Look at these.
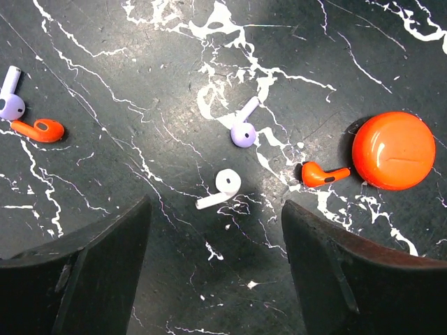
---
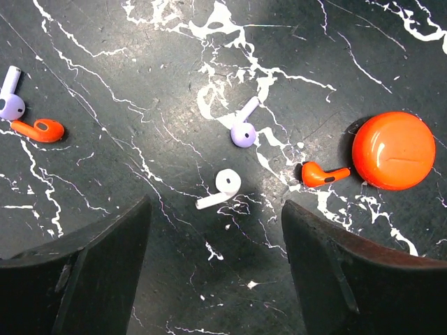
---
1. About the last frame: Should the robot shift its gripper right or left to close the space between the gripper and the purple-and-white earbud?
left
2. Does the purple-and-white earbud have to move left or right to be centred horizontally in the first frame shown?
right
